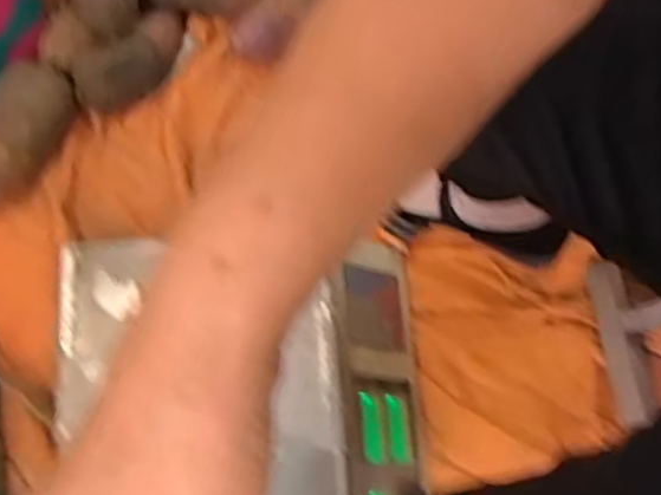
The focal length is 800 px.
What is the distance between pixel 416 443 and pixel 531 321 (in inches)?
6.40

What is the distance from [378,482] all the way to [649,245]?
33.0 centimetres

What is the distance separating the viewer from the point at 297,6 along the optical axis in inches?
33.15

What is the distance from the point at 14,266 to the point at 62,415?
21.6 cm

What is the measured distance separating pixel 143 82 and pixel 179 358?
695mm

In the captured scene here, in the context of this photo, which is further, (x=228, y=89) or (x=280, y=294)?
(x=228, y=89)

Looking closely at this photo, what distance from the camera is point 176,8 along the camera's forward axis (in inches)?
34.52

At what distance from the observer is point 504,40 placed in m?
0.23

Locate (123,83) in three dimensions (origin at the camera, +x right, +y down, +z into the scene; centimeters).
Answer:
(-21.0, -16.9, 84.5)

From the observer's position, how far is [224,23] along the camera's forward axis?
0.89 m

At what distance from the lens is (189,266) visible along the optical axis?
20.6 cm

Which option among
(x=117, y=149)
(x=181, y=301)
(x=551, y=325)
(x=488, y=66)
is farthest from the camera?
(x=117, y=149)

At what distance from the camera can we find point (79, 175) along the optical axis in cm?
83.1

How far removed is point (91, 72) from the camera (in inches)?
33.29

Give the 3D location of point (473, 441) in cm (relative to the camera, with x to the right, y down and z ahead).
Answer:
(13.3, 17.9, 72.3)

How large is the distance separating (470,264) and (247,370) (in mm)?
608

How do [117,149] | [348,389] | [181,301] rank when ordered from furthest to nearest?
[117,149]
[348,389]
[181,301]

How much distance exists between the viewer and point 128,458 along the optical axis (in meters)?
0.20

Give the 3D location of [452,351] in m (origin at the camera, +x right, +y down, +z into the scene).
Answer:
(0.119, 0.100, 0.756)

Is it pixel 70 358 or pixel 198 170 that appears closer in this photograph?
pixel 70 358

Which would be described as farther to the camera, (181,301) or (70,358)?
(70,358)

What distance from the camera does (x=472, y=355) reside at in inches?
29.63

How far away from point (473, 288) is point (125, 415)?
0.62 metres
